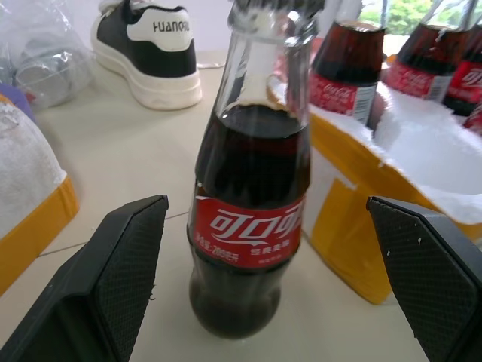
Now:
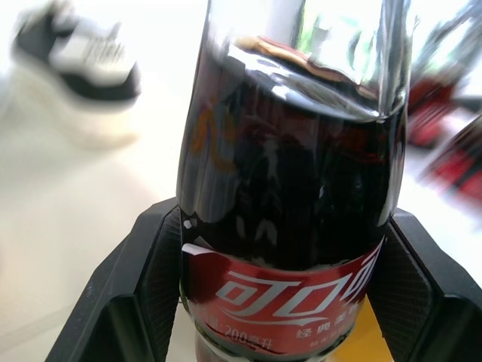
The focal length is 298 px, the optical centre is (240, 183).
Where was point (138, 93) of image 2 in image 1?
[197, 63]
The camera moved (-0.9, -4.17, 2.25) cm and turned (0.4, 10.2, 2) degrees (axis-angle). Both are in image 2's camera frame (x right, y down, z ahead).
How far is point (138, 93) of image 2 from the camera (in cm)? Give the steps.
In image 1: (197, 63)
Lens distortion: small
Without the rotation = (197, 63) rotated by (-0.4, -10.2, -2) degrees = (137, 63)
Disparity in y = 63 - 93 = -30 px
Pixels from centre = 63 - 183 = -120 px
Depth = (focal length * move down - pixels from centre * move ahead) / disparity = (298 * (-4.17) - (-120) * 2.25) / (-30) = (-1242.66 - (-270)) / (-30) = -972.66 / (-30) = 32.4 cm
